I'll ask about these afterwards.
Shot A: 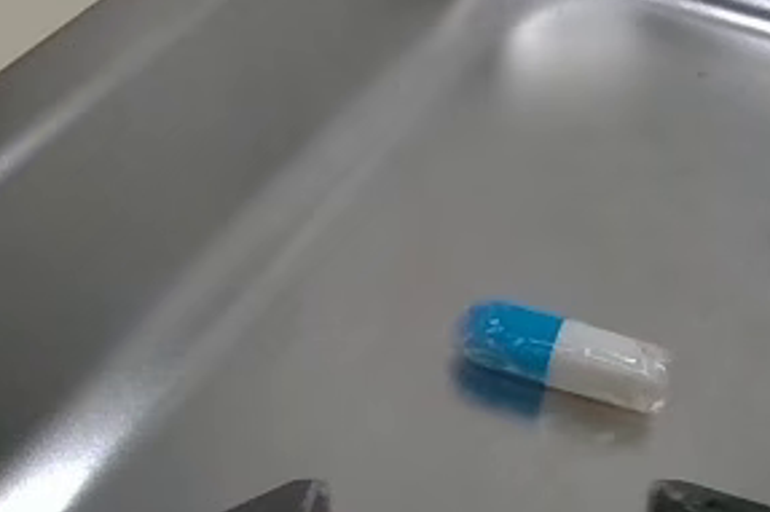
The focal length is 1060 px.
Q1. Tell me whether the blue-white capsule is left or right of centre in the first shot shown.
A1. right

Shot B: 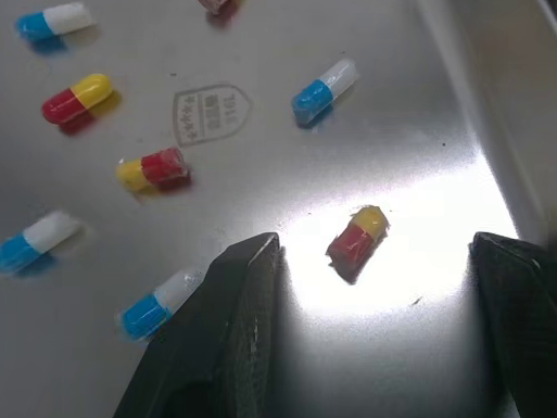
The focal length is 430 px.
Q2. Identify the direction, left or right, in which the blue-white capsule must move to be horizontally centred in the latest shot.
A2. right

